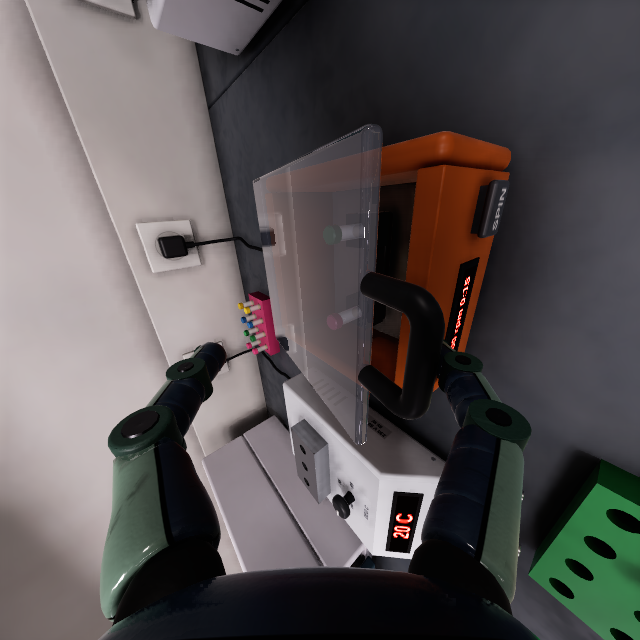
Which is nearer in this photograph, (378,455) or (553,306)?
(553,306)

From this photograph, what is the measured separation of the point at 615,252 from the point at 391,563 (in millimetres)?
535

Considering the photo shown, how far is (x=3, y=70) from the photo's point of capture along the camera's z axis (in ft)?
1.008

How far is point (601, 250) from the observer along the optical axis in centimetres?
12.2

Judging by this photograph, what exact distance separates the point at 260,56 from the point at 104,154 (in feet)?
0.881

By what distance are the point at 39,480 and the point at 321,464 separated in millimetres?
588

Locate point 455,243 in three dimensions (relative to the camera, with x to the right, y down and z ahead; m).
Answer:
(0.067, -0.038, 0.117)

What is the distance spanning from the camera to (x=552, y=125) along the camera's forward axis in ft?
0.400

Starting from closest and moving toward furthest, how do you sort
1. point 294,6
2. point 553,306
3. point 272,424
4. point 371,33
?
point 553,306
point 371,33
point 294,6
point 272,424

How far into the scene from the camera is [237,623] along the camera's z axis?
2.3 centimetres

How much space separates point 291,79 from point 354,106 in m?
0.101

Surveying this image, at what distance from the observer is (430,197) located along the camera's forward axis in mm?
99

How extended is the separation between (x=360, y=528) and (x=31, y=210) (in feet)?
2.115

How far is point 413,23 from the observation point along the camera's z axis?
0.504ft

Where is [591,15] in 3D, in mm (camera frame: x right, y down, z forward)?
(120, -134, 104)

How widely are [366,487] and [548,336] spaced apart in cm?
21.5

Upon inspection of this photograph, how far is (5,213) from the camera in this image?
1.121ft

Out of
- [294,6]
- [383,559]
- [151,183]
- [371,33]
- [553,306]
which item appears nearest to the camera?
[553,306]

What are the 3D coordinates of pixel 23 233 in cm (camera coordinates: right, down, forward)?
(-44.8, -13.1, 35.7)

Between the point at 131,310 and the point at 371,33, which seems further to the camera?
the point at 131,310

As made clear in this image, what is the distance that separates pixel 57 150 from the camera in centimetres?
35.4

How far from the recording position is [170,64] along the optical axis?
365mm

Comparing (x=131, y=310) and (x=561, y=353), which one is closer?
(x=561, y=353)
